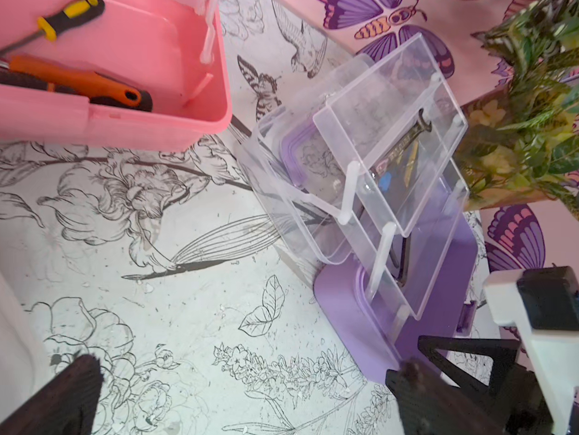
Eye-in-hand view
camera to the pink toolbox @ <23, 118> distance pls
17.2 cm
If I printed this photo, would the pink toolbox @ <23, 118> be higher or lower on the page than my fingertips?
higher
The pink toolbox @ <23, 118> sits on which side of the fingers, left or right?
left
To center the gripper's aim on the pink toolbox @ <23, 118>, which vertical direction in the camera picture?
up
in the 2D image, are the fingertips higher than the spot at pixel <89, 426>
yes
